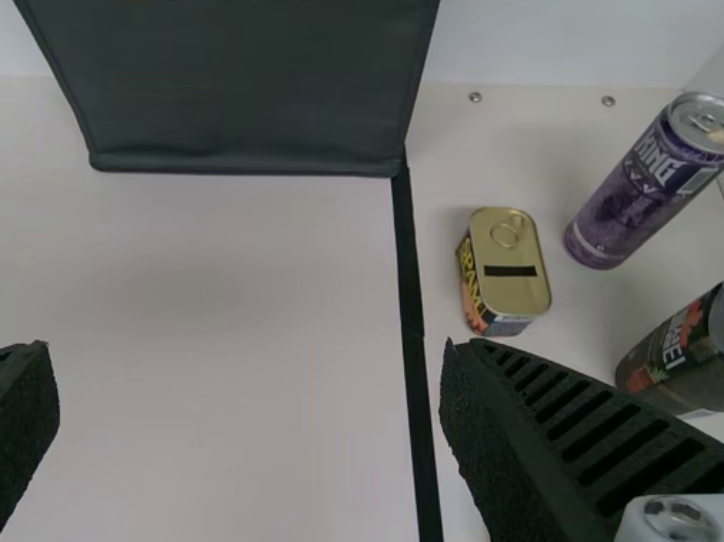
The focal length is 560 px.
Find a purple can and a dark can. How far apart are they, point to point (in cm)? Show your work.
Purple can: pixel (693, 141), depth: about 37.2 cm
Dark can: pixel (686, 370), depth: about 37.2 cm
Offset in the image plane: about 15.3 cm
Depth offset = 37.2 - 37.2 = 0.0 cm
Straight-line distance = sqrt(offset in the image plane^2 + depth offset^2) = sqrt(15.3^2 + 0.0^2) = 15.3 cm
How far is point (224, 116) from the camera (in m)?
0.478
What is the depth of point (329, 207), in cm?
52.5
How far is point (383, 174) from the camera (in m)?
0.535
